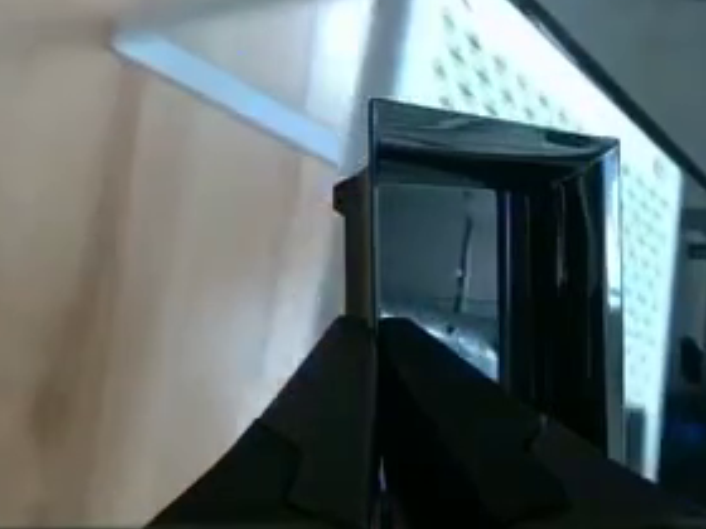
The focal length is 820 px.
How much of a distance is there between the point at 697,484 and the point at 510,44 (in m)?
2.545

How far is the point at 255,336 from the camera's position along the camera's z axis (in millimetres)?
397

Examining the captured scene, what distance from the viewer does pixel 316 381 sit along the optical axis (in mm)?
85

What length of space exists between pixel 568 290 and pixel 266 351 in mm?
285

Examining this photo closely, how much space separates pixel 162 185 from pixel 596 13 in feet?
8.873

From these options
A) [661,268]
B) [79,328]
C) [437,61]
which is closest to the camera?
[437,61]

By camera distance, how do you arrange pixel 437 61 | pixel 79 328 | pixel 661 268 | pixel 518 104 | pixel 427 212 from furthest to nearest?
pixel 661 268 > pixel 79 328 > pixel 518 104 > pixel 437 61 > pixel 427 212

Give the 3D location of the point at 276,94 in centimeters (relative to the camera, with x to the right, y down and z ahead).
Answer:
(-3.8, -8.4, 40.0)

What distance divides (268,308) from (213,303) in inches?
1.44

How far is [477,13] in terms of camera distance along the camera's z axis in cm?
25.0

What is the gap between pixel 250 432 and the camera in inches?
2.91

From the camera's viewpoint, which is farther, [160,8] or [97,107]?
[97,107]

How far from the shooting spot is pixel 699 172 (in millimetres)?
3658

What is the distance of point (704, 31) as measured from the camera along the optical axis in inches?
144.40

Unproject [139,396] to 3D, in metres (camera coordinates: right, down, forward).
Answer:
(-0.090, 0.055, 0.346)

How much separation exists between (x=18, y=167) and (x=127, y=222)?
0.174 ft

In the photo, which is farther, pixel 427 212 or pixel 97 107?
pixel 97 107

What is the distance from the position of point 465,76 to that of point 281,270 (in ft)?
0.615

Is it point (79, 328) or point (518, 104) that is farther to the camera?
point (79, 328)

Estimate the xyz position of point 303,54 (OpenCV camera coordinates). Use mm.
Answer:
(-26, -108, 416)

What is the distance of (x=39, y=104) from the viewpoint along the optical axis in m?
0.302

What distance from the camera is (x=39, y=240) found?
0.305 m

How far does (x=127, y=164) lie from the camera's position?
335 mm
